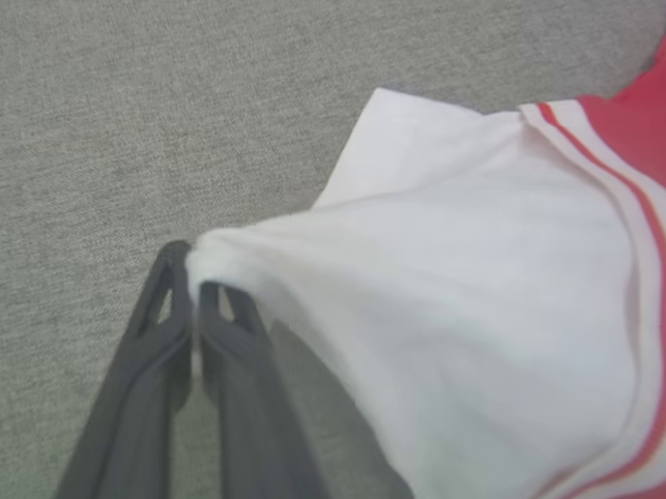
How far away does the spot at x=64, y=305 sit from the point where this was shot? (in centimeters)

Around 13.5 cm.

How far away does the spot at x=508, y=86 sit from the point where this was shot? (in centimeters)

Around 19.2 cm.

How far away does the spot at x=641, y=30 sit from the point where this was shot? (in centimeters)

Around 21.3 cm.

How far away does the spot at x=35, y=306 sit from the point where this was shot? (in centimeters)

Around 13.3 cm.

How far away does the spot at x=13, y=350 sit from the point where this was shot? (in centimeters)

Around 12.8 cm.

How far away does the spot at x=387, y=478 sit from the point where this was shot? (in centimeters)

Around 13.8 cm.

